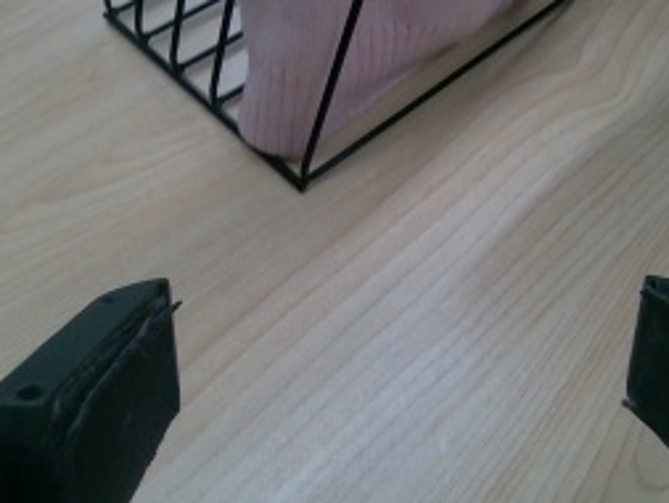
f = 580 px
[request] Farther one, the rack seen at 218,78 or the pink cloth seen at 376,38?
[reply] From the camera's viewpoint, the farther of the rack seen at 218,78 and the pink cloth seen at 376,38 is the rack.
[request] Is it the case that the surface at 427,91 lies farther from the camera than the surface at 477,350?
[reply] yes
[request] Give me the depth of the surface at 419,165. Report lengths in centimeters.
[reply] The range from the camera to the surface at 419,165 is 24.3 cm.
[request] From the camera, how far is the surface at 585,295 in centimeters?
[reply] The depth of the surface at 585,295 is 20.7 cm.
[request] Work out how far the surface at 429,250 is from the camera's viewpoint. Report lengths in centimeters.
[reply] The surface at 429,250 appears at a camera distance of 22.0 cm.
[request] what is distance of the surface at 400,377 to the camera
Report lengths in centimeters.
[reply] The z-distance from the camera to the surface at 400,377 is 19.3 cm.
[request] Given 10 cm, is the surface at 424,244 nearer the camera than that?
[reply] no
